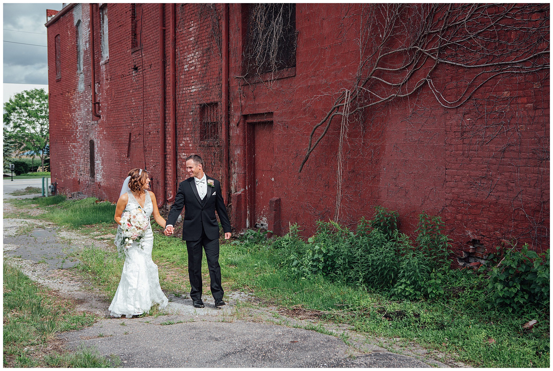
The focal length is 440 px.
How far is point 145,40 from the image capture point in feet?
45.6

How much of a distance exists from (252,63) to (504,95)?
5.81 metres

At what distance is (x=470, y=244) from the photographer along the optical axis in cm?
600

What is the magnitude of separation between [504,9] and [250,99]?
560cm

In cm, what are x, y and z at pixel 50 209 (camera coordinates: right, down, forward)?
(-889, 94, 1716)

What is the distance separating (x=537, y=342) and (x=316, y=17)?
6340 mm

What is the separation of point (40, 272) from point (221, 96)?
5.55m

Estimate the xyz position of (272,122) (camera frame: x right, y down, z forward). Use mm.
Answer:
(-92, -1400, 9695)

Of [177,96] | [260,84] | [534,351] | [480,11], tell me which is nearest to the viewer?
[534,351]

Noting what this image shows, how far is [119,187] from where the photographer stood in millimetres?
15906

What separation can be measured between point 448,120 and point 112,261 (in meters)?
6.49

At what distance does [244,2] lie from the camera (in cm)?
988

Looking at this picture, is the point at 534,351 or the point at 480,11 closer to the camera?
the point at 534,351

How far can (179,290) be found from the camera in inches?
262

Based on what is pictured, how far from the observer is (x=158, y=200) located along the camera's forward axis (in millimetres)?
13391

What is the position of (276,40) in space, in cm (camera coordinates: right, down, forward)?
(0, -303, 913)

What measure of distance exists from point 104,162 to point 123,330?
13416mm

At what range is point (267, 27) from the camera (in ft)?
31.0

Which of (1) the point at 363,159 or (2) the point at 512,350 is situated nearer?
(2) the point at 512,350

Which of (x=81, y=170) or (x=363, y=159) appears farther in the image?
(x=81, y=170)

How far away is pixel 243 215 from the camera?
1037 cm

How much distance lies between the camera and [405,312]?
5.30 m

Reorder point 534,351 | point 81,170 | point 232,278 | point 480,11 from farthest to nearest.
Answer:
point 81,170
point 232,278
point 480,11
point 534,351
